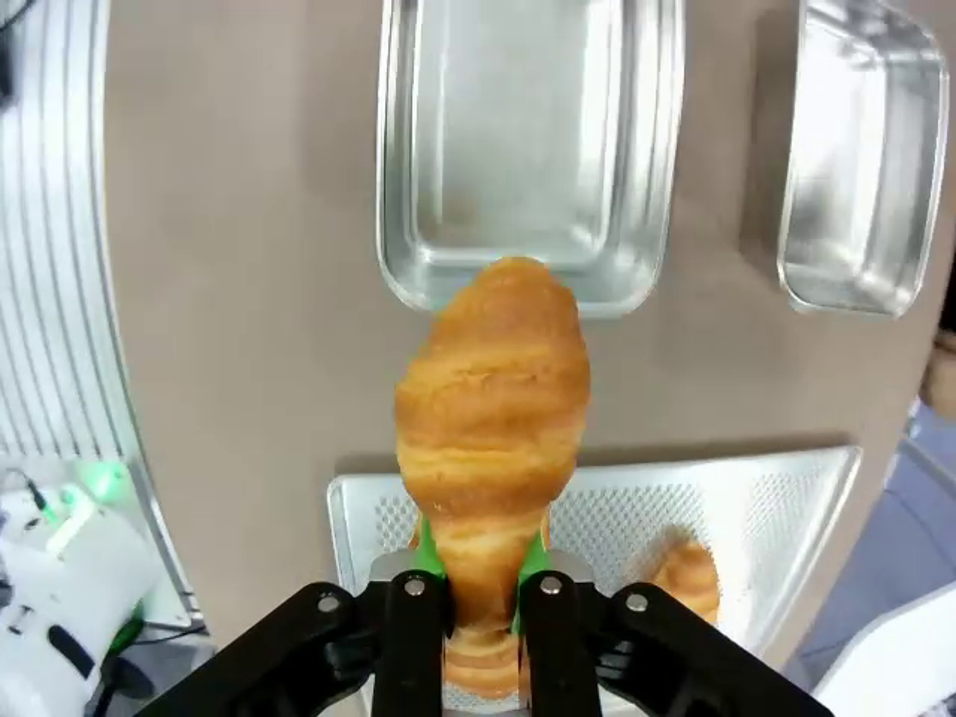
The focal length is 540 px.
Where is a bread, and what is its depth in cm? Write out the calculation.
Position in the image: (493, 395)
Opposite edges: (398, 452), (560, 490)
Span in the image = √((560 - 398)² + (490 - 452)²) = 166 px
Real span ≈ 3.6 cm
Distance = focal length × real span / span in the image = 540 × 3.6 / 166 = 11.7 cm
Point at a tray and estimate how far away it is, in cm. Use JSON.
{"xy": [762, 511], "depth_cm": 38.0}
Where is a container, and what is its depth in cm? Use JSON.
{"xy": [852, 111], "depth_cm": 26.1}
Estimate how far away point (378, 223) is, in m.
0.214
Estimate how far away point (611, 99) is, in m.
0.250
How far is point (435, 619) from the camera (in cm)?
8.8
